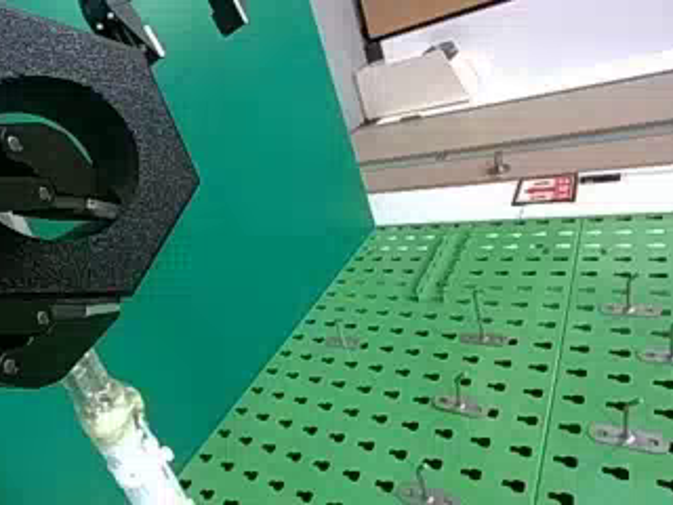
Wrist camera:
(1) In the actual world, point 240,312 is how far from point 631,327 in millimeters? A rough figure will do.
Solution: about 636 mm
(2) From where the camera stands, is point 415,388 or point 322,297 closer?
Solution: point 415,388
(3) Point 634,144 farther than point 488,327 by in millimeters? A rough figure will do.
Solution: about 763 mm
(4) What is the depth value of point 156,264 in millimeters? A rough figure will do.
Solution: about 691 mm
(5) Report the depth value at point 240,312. Use millimeters. A rough figure will do.
Solution: about 834 mm
(6) Give me the direct distance from point 156,264 to point 488,327. Use millimeters. A rough figure will do.
Solution: about 568 mm
(7) How much distance separates the camera from point 631,327 in millimeters? A rough figure will do.
Solution: about 717 mm
